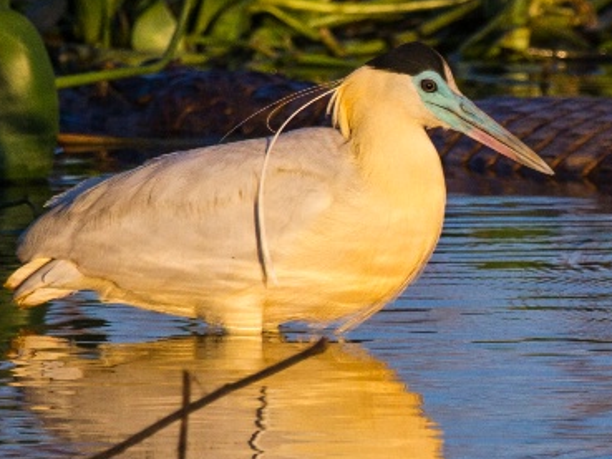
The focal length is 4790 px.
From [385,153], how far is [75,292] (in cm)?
206

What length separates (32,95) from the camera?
15.9m

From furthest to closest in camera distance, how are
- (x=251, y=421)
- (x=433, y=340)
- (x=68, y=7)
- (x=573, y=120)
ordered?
(x=68, y=7) > (x=573, y=120) > (x=433, y=340) > (x=251, y=421)

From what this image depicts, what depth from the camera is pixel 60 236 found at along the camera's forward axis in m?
11.9

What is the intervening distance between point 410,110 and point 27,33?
14.8 ft

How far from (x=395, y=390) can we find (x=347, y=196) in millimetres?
820

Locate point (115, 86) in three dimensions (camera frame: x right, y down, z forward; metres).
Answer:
(-0.84, -0.63, 21.22)

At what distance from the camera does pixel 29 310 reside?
12572mm

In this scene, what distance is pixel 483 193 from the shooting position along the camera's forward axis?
1714cm

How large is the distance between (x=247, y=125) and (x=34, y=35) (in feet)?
11.3

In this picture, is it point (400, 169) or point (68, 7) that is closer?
point (400, 169)

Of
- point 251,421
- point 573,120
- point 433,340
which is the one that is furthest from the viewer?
point 573,120

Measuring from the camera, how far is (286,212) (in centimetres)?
1110

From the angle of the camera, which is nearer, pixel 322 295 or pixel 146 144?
pixel 322 295

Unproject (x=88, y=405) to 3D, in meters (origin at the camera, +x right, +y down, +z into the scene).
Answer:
(-0.46, 0.37, 10.20)

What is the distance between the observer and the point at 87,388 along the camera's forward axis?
10552 mm

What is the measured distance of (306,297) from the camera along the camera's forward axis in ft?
36.8

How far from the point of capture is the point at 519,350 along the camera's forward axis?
11.2m

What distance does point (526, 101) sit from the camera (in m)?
18.9

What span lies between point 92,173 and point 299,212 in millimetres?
6756

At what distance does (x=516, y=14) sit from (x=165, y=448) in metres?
16.3

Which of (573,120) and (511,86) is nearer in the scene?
(573,120)

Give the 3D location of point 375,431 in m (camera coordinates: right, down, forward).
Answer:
(0.14, 0.41, 9.60)
